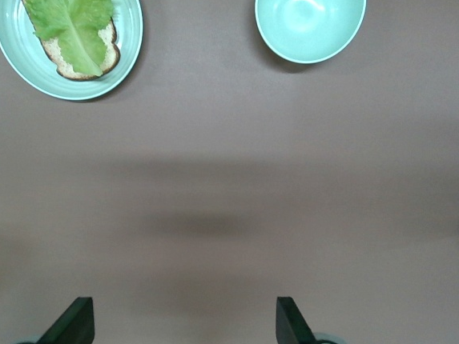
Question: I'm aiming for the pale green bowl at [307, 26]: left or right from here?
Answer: Right, no doubt.

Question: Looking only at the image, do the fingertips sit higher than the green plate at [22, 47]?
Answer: No.

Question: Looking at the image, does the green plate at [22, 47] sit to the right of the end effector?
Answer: no

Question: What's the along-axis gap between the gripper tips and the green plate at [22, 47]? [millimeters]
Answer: Something like 283 millimeters.

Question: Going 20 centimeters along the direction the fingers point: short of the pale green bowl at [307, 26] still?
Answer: yes

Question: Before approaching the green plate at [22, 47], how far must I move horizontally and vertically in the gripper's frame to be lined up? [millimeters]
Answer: Move the gripper 244 millimeters to the left and 231 millimeters up.

